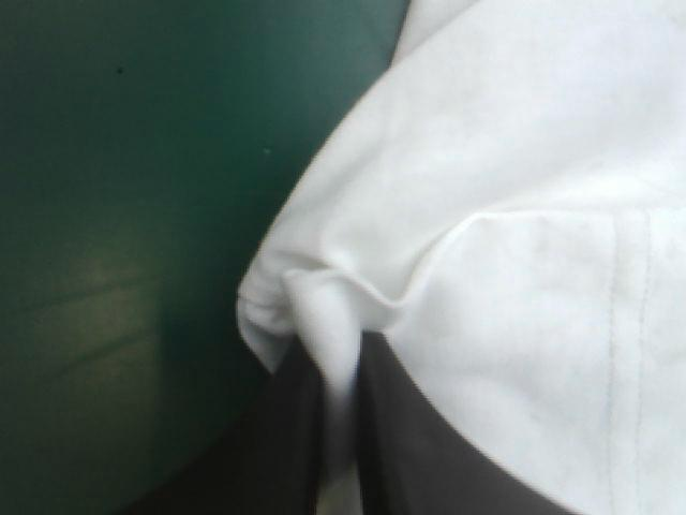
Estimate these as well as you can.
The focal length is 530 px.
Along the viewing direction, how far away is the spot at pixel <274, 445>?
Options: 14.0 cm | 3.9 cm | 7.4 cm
7.4 cm
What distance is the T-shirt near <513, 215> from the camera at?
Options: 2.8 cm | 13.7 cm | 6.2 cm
13.7 cm
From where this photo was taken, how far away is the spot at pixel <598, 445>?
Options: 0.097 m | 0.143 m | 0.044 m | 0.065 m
0.143 m
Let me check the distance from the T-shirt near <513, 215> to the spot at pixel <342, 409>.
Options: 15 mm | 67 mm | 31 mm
67 mm
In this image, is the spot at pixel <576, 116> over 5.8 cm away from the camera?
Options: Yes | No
Yes
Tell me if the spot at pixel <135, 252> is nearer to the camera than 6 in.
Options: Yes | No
Yes
